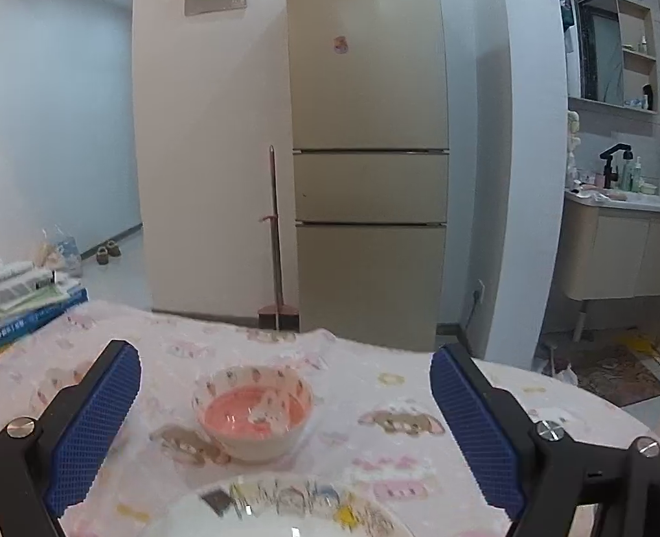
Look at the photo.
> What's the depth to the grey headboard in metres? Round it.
I can't find the grey headboard in this picture.
